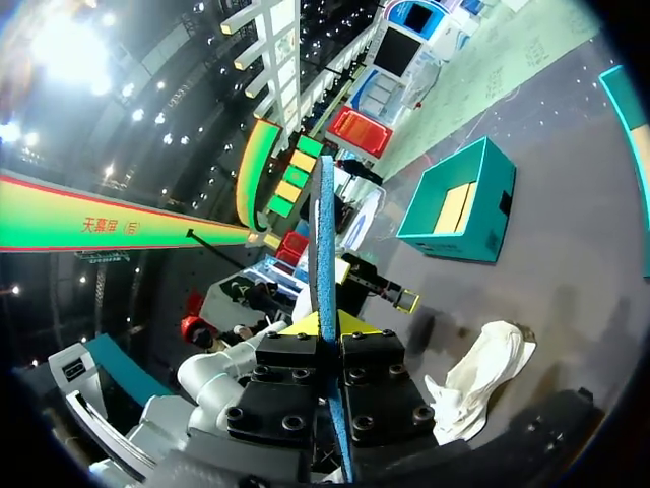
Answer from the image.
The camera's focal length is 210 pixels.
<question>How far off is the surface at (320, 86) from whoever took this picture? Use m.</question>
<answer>7.279 meters.</answer>
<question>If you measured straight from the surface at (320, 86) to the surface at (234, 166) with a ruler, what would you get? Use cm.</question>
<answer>467.3 centimeters.</answer>
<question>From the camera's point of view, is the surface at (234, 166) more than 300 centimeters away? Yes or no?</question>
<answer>Yes.</answer>
